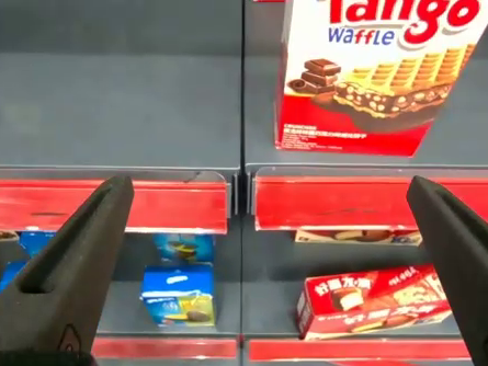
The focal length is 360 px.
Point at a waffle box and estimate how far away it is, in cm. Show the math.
Pixel: (376, 53)
Opposite edges: (281, 72), (456, 78)
Apparent size = √((456 − 281)² + (78 − 72)²) = 175 px
Real size ≈ 9.6 cm
Depth = focal length × real size ÷ apparent size = 360 × 9.6 ÷ 175 = 19.7 cm
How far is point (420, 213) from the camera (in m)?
0.118
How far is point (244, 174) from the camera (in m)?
0.251
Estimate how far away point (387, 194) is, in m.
0.246
